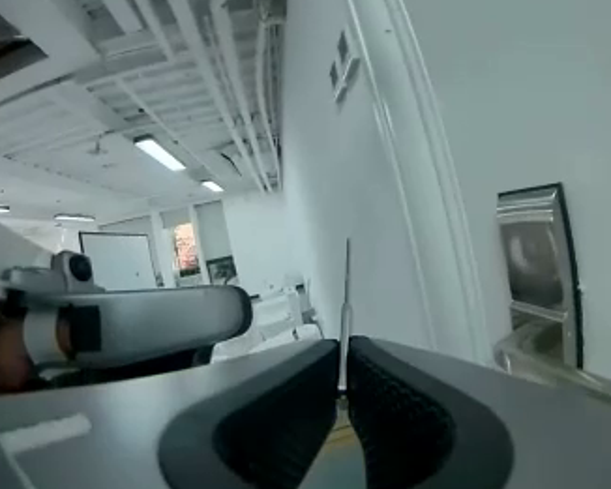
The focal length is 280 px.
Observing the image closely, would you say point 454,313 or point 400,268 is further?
point 400,268

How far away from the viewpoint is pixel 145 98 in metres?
1.974

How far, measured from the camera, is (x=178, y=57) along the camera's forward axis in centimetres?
141.7

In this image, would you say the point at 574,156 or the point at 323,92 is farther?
the point at 323,92

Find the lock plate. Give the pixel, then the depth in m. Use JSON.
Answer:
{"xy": [540, 259], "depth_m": 0.182}

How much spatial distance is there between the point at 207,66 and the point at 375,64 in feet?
4.961

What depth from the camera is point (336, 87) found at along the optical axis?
1.964 ft

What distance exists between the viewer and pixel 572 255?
155 mm

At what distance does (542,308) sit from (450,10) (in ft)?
0.966

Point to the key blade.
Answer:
(343, 291)

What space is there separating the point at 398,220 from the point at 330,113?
0.435 m

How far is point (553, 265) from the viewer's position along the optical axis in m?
0.170

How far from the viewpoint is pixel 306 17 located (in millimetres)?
740

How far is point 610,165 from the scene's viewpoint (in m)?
0.110

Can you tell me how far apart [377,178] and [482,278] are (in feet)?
0.943

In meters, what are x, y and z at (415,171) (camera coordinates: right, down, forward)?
(0.140, -0.093, 0.336)

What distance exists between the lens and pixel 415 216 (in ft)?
1.176

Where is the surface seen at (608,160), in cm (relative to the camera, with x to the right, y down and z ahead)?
(18.4, -4.7, 11.0)

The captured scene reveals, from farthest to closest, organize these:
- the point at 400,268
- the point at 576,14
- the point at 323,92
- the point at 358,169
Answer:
the point at 323,92
the point at 358,169
the point at 400,268
the point at 576,14
